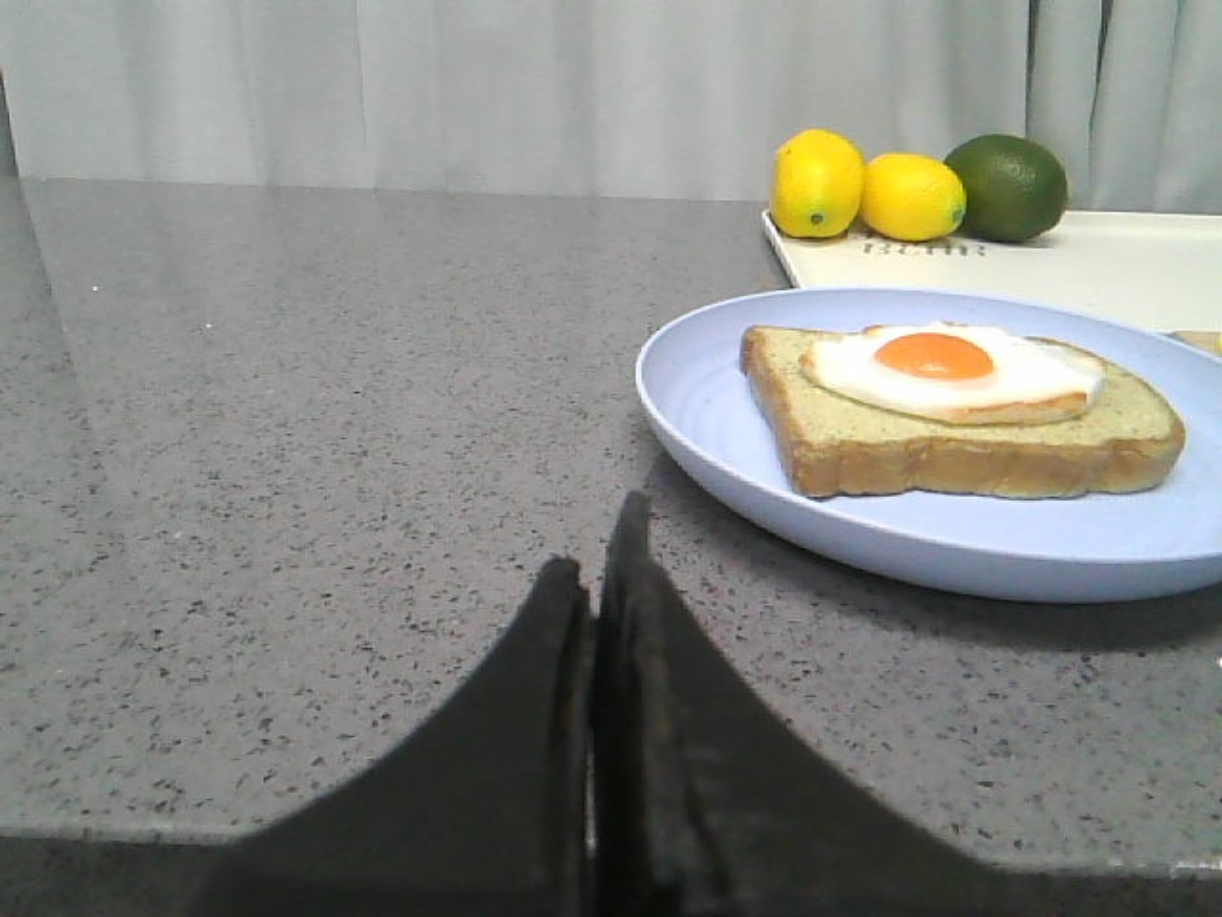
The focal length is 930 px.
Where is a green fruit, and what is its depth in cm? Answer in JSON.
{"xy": [1016, 182], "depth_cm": 60.8}
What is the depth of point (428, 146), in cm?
75.4
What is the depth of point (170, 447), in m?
0.344
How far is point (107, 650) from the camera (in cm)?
24.0
